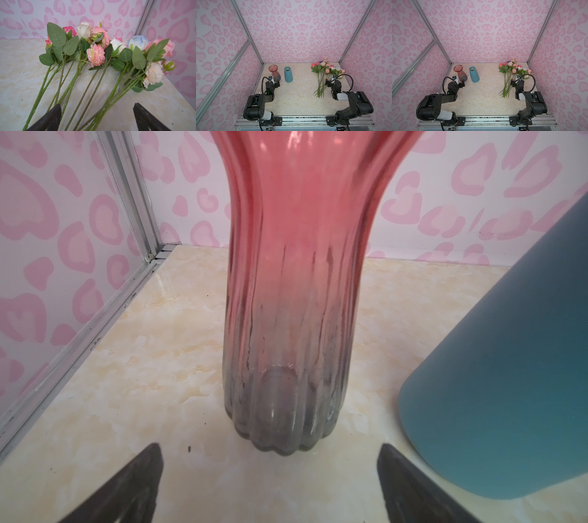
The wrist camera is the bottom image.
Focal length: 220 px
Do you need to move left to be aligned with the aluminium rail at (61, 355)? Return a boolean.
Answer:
True
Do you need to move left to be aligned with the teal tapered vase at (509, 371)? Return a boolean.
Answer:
False
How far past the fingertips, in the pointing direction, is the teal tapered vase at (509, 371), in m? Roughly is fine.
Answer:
About 0.03 m, forward only.
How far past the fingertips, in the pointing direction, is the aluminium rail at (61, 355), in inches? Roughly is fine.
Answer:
Looks like 8 in.
